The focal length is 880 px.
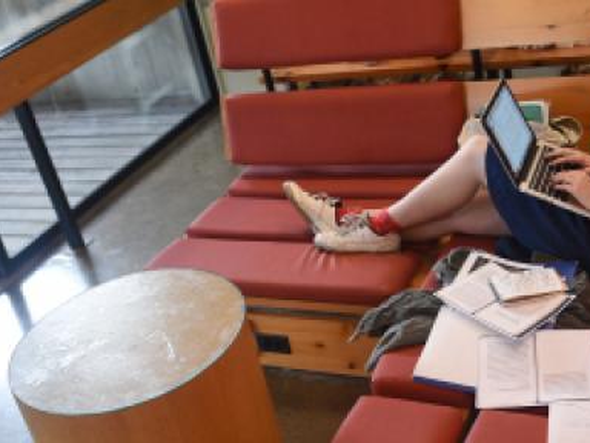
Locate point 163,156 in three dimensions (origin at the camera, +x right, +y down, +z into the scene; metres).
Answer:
(-0.65, -0.33, 4.42)

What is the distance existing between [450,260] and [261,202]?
0.88 m

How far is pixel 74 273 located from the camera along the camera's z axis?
11.6ft

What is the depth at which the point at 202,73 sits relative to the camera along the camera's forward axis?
482 cm

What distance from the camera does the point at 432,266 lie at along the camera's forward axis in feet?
7.97

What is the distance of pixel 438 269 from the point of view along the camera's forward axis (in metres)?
2.25

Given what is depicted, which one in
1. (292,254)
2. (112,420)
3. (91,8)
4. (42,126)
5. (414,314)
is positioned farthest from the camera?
(42,126)

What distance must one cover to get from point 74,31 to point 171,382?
2227 millimetres

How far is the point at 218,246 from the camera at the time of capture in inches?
106

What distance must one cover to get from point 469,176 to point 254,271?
2.20 feet

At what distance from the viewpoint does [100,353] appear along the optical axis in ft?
6.09

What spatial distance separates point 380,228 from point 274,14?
844mm

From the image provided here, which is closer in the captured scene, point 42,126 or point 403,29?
point 403,29

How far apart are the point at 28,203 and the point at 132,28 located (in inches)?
35.7

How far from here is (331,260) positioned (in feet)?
8.21

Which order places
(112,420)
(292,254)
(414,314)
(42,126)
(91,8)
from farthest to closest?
(42,126) → (91,8) → (292,254) → (414,314) → (112,420)

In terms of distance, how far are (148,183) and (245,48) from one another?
138 cm

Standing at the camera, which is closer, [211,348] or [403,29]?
[211,348]

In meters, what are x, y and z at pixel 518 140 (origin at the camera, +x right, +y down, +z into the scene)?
(0.58, -0.21, 2.23)

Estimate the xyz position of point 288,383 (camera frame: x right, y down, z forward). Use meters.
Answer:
(-0.02, 0.49, 2.63)

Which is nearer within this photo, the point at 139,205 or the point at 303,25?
the point at 303,25

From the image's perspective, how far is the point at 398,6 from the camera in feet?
8.71

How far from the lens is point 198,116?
4.78 metres
